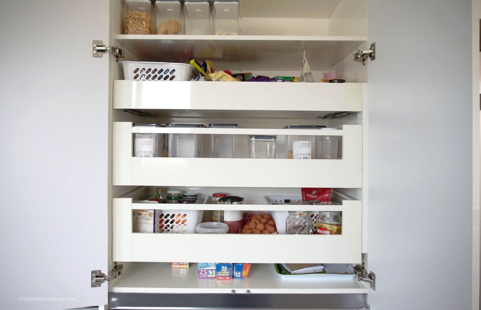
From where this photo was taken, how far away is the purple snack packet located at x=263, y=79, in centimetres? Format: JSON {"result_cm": 125.1}
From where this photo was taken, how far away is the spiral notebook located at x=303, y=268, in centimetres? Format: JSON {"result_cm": 125.6}
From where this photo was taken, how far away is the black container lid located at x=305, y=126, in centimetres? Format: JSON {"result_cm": 120.5}
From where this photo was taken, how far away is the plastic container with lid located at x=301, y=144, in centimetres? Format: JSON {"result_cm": 117.6}
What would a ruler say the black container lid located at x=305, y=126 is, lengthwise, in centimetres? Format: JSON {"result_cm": 14.6}
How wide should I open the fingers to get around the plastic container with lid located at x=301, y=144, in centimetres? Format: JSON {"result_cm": 10.7}
